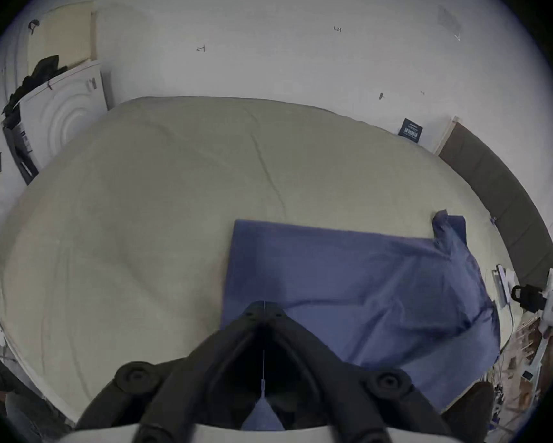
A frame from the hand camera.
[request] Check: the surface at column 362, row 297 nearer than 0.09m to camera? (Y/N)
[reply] N
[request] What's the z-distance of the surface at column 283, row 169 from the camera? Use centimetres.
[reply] 35.9cm
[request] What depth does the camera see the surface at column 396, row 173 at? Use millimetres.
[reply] 478mm
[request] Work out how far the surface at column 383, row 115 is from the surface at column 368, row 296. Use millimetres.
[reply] 1089mm
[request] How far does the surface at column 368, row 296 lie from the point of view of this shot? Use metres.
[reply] 0.211m
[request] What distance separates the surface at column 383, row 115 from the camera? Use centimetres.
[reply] 84.4cm
